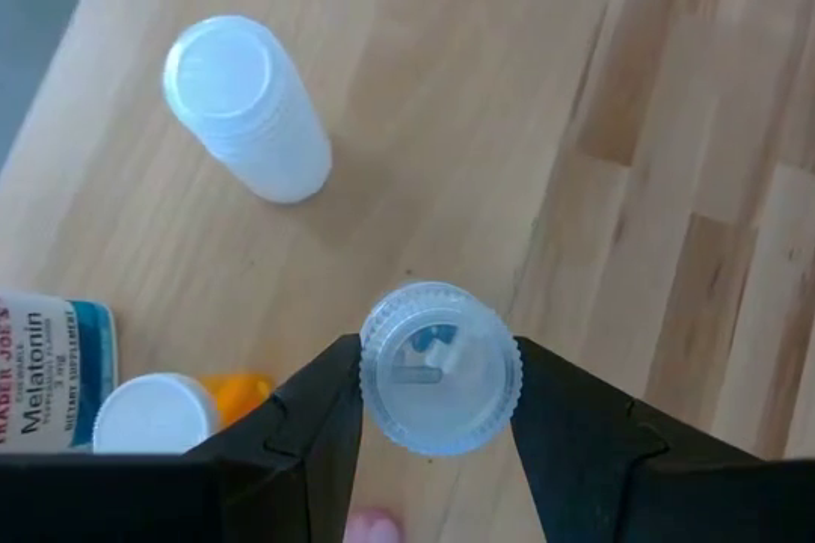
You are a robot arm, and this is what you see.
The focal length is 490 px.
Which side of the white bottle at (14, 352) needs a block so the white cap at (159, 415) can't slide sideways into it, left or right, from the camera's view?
Right.
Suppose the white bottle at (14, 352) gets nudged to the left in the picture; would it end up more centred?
No.
